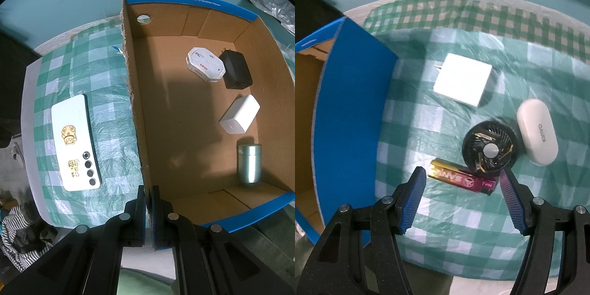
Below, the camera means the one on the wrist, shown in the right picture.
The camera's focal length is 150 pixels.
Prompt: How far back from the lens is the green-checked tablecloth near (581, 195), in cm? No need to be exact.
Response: 16 centimeters

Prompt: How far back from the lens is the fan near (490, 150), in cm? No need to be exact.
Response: 15 centimeters

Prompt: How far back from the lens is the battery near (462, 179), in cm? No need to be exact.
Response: 17 centimeters

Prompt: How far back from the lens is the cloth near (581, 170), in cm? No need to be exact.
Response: 16 centimeters

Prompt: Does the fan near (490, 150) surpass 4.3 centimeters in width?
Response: Yes

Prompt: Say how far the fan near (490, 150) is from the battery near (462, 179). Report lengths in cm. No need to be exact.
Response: 5 centimeters

